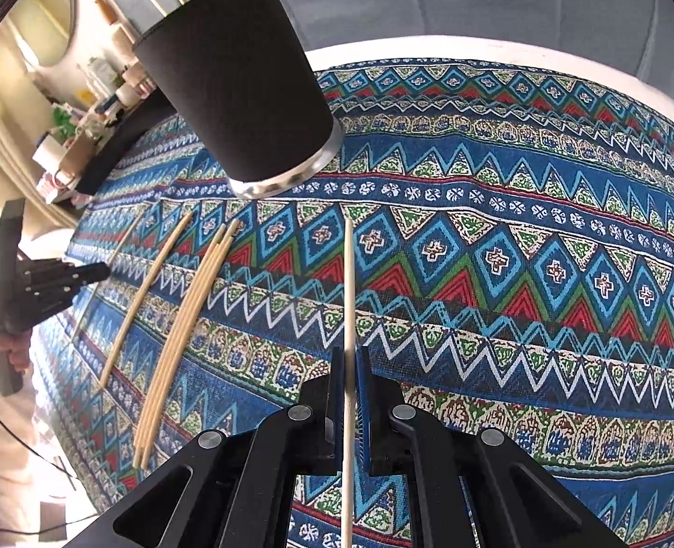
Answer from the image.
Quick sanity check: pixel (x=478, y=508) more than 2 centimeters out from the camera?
yes
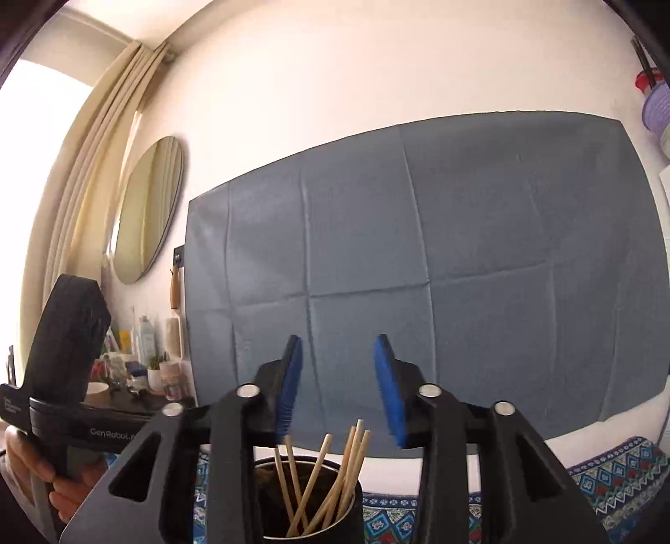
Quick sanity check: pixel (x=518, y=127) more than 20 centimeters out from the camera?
yes
